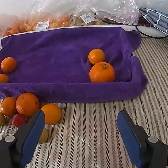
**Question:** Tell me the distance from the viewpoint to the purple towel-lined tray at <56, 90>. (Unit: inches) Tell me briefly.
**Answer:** The distance between the lens and the purple towel-lined tray at <56, 90> is 8.3in.

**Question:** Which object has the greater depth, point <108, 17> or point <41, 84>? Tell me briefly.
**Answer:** Seen from the camera, of point <108, 17> and point <41, 84> the further one is point <108, 17>.

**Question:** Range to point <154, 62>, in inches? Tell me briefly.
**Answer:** Point <154, 62> appears at a camera distance of 11.0in.

